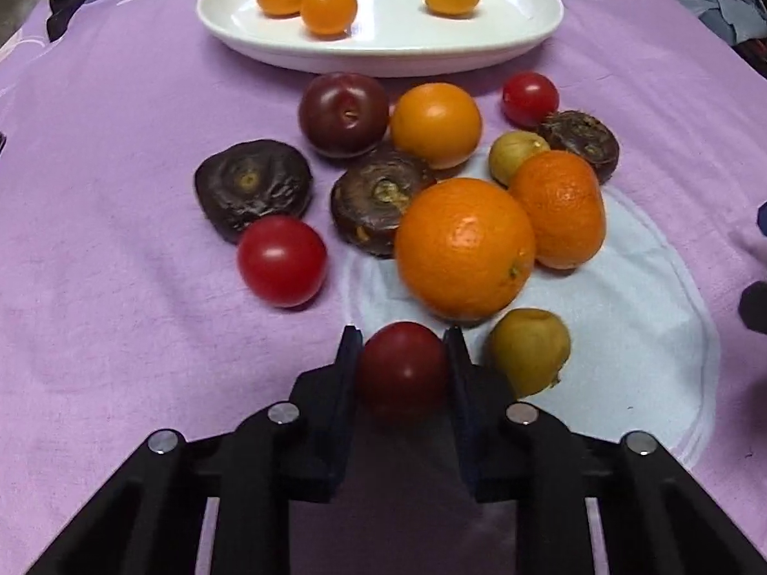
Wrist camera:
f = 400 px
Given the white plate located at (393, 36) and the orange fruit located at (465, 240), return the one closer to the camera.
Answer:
Looks like the orange fruit.
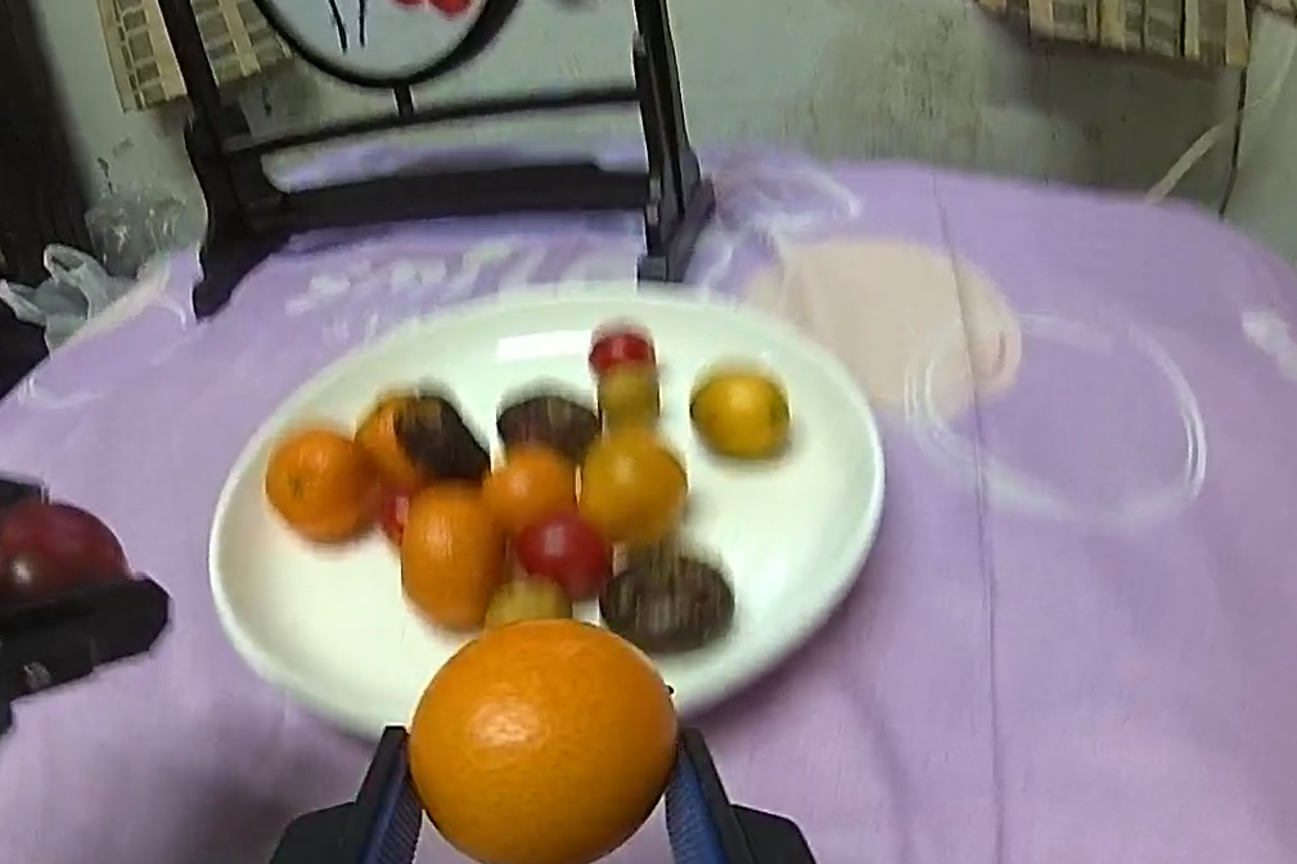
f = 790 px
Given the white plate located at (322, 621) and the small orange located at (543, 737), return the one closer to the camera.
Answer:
Looks like the small orange.
